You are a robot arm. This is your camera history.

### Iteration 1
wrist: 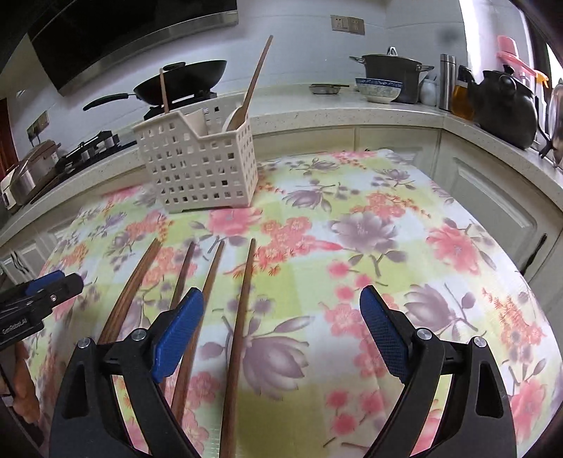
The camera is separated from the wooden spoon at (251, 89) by 0.233 m.

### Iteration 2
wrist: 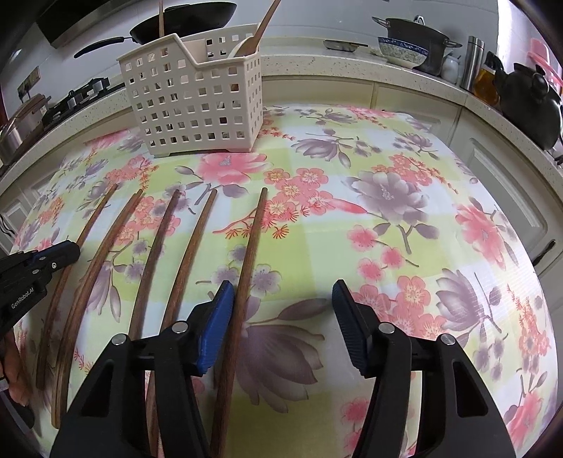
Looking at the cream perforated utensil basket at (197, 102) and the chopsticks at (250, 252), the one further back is the cream perforated utensil basket.
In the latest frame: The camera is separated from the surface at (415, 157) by 0.233 m.

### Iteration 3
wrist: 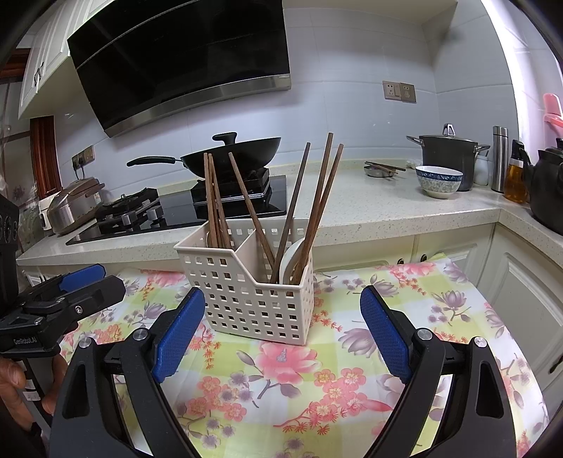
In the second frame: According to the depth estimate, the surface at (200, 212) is 0.174 m from the camera.
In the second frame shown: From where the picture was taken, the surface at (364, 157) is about 0.225 m away.
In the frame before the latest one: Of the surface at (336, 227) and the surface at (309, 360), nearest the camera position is the surface at (309, 360).
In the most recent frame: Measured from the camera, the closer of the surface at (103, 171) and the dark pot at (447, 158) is the dark pot at (447, 158).
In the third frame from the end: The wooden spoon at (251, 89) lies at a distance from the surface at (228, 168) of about 0.111 m.
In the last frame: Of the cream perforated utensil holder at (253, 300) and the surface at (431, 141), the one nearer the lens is the cream perforated utensil holder at (253, 300).
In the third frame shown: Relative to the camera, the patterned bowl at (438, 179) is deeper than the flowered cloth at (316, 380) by 0.188 m.
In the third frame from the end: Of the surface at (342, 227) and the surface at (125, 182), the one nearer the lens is the surface at (342, 227).
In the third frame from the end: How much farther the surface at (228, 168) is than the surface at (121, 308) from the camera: 0.079 m.
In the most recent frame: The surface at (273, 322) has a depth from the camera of 0.243 m.
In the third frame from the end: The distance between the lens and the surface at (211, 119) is 0.279 m.
